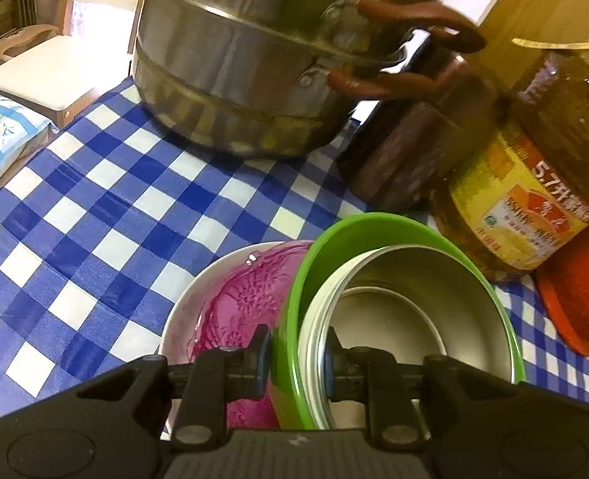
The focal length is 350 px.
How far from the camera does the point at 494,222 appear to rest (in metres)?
0.33

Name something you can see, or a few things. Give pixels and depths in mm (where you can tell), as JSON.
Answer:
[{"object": "pink patterned bowl", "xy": [250, 298]}, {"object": "white stool", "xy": [52, 72], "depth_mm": 803}, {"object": "green bowl", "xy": [354, 242], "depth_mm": 168}, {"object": "blue-and-white checked tablecloth", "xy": [108, 242], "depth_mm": 245}, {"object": "dark brown canister", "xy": [410, 147], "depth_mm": 340}, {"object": "big steel steamer pot", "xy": [250, 52], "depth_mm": 242}]

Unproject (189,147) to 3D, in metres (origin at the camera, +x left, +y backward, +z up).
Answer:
(0.106, -0.334, 0.093)

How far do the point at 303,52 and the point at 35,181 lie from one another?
9.74 inches

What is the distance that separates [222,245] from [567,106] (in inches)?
13.28

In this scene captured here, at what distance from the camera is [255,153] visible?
33.0 centimetres

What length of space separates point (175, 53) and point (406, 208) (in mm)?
300

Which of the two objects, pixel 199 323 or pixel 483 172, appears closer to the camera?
pixel 199 323

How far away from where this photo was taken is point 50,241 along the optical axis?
22.3 cm

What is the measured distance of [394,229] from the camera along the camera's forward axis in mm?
176

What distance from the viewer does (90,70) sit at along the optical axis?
876 millimetres

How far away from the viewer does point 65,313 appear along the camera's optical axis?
0.662ft

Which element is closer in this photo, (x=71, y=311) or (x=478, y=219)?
(x=71, y=311)

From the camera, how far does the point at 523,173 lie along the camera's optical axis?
28.7 cm

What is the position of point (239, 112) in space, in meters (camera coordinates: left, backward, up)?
(0.047, -0.288, 0.109)

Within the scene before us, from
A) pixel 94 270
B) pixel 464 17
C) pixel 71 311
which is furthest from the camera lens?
pixel 94 270

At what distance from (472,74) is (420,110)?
0.07 meters

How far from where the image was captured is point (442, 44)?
23.4 cm
